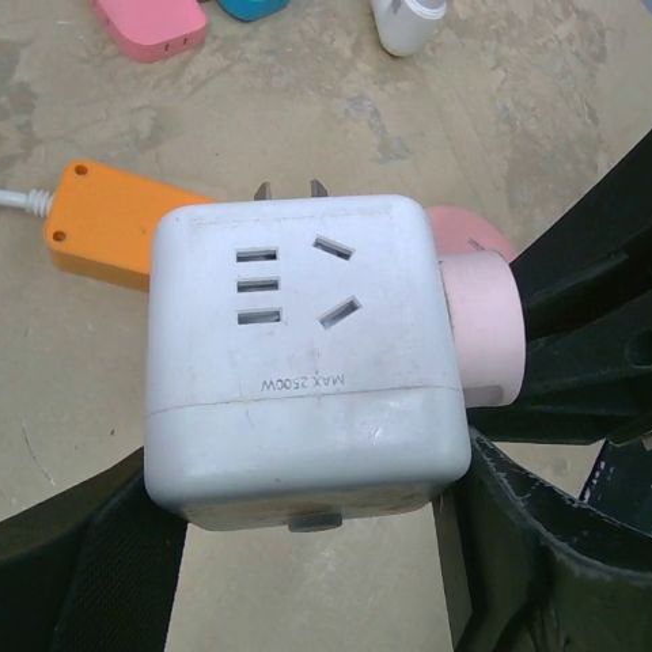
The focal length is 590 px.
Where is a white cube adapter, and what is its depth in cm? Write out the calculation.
Location: (309, 435)
Edges: (146, 368), (456, 359)
Size in the image = √((456 − 146)² + (368 − 359)²) = 310 px
Real size ≈ 5.5 cm
Depth = focal length × real size ÷ size in the image = 590 × 5.5 ÷ 310 = 10.5 cm
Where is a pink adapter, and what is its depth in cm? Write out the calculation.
Location: (156, 27)
Edges: (107, 31), (205, 31)
Size in the image = 205 − 107 = 98 px
Real size ≈ 5.5 cm
Depth = focal length × real size ÷ size in the image = 590 × 5.5 ÷ 98 = 33.1 cm
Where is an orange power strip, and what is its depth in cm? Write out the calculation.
Location: (112, 204)
Edges: (107, 282), (140, 177)
Size in the image = √((140 − 107)² + (282 − 177)²) = 110 px
Real size ≈ 5.5 cm
Depth = focal length × real size ÷ size in the image = 590 × 5.5 ÷ 110 = 29.5 cm
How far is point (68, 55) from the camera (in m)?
0.326
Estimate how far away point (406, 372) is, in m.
0.103
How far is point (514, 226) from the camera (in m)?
0.425
